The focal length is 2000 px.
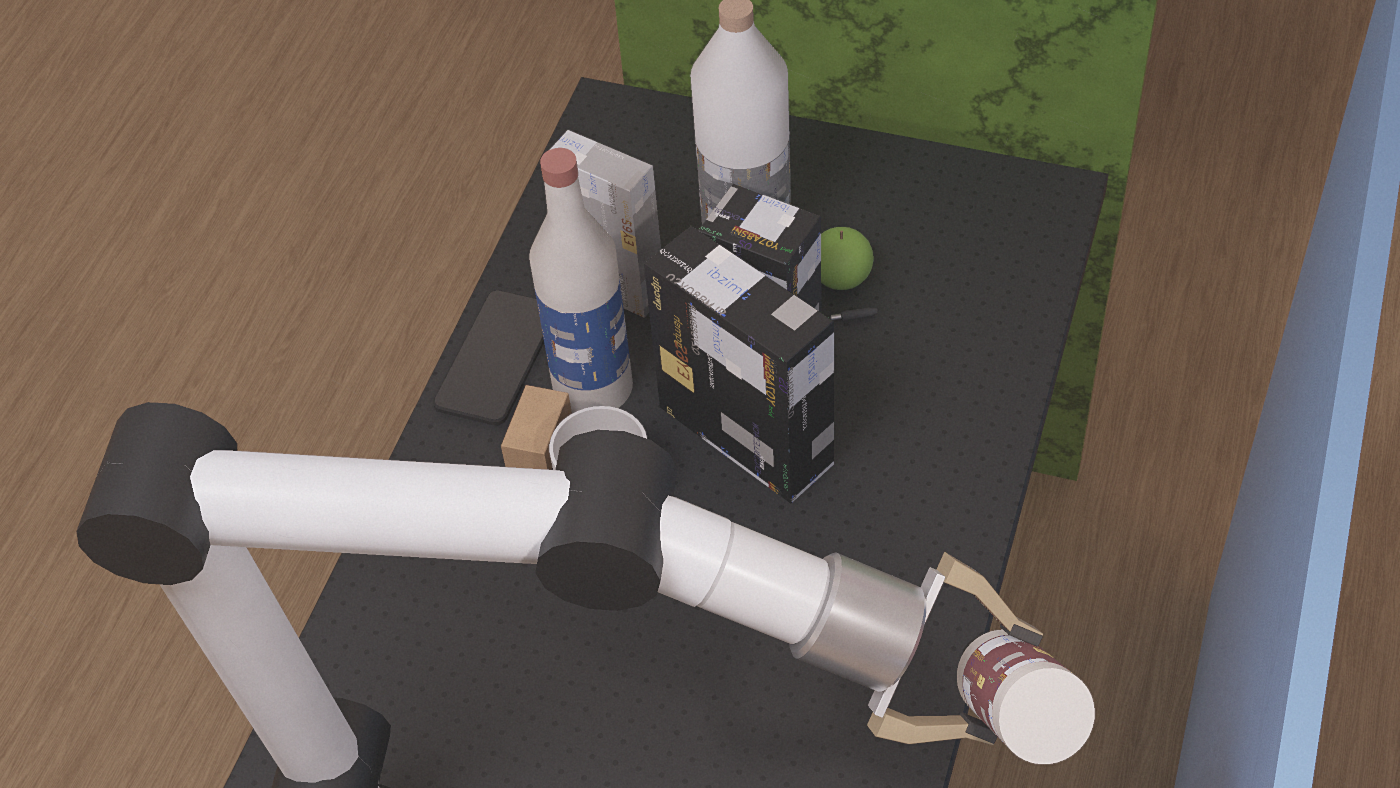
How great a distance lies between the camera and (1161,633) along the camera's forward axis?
2520 millimetres

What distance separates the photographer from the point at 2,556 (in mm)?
2687

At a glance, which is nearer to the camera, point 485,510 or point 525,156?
point 485,510

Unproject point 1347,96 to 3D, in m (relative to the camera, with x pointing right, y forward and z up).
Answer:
(1.001, 3.087, 0.460)

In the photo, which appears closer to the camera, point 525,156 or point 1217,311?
point 1217,311

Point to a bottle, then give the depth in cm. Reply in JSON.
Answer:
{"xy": [579, 294], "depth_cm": 173.2}

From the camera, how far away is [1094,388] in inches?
108.83

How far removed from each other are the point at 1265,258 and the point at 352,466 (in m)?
1.994

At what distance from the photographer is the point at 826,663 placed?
123.3cm

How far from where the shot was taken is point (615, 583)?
120.2 cm

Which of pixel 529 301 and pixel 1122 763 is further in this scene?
pixel 1122 763

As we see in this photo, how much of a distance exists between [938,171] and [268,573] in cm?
111.9

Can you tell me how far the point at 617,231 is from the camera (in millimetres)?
1857

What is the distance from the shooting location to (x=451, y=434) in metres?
1.864

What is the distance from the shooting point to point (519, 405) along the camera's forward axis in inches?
72.24

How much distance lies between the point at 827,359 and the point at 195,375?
1.439 m

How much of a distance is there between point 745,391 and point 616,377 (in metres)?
0.166

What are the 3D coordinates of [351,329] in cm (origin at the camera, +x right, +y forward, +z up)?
(-50.7, 290.2, 9.4)
